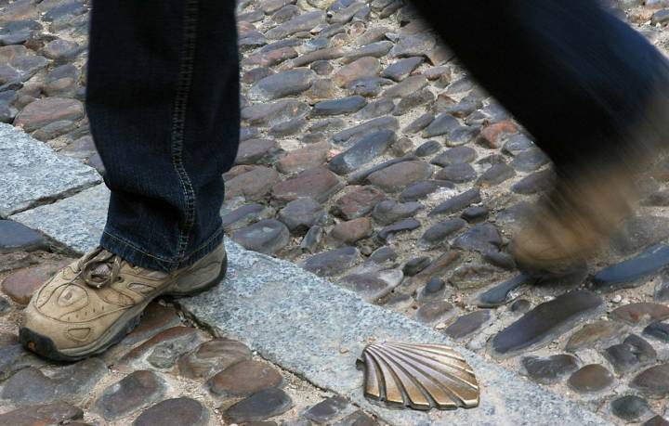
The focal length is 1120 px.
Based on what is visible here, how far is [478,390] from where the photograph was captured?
2.11 m

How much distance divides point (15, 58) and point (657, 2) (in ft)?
7.66

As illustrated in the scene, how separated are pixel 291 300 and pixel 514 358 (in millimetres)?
518

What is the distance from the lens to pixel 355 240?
2768mm

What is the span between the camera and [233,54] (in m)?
2.13

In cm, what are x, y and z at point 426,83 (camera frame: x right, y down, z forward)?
(30, -43, 367)

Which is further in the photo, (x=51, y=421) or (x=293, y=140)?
(x=293, y=140)

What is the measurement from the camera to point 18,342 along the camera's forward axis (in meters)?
2.35

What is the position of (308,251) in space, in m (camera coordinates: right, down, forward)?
(-0.06, 0.10, 2.76)

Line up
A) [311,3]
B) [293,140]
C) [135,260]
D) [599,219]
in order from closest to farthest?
1. [599,219]
2. [135,260]
3. [293,140]
4. [311,3]

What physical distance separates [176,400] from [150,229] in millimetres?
362

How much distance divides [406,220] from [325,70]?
1177 mm

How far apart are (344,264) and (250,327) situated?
0.38 m

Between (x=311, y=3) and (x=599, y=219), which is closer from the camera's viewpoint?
(x=599, y=219)

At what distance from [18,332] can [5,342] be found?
0.16 feet

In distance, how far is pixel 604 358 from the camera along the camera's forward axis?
2.20m

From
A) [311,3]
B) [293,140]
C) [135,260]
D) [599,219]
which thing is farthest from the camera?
[311,3]

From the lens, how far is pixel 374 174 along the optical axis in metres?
3.09

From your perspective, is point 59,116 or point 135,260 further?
point 59,116

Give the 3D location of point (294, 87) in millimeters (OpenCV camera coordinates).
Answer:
(-134, -417, 3727)

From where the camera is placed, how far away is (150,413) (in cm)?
211

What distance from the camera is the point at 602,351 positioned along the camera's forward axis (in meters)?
2.22

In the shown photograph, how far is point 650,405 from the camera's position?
6.68 feet
